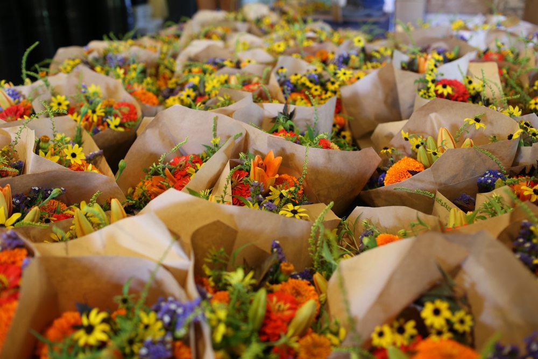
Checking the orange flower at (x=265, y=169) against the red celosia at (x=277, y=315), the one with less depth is the red celosia.
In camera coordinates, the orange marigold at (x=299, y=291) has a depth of 101.2 cm.
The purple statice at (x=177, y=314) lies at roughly 88.8 cm from the camera.
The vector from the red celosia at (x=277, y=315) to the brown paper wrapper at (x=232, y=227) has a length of 16.7 cm.
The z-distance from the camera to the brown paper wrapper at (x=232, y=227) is 103.6 cm.
